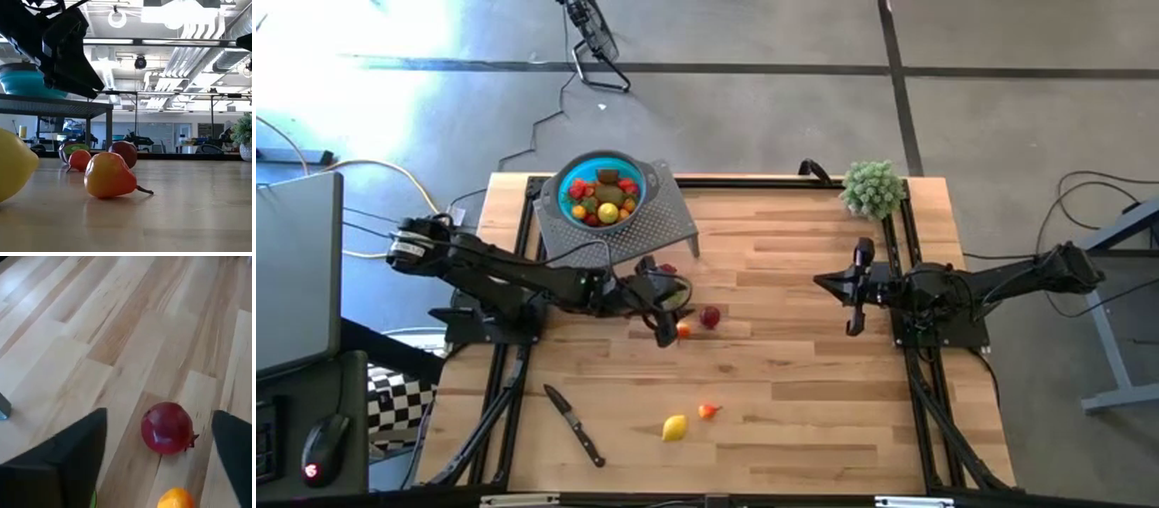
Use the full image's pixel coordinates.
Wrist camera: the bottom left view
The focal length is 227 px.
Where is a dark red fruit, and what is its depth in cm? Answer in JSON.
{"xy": [166, 428], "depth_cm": 19.7}
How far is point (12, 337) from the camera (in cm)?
30.0
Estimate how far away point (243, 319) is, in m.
0.335
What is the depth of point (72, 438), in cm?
7.4
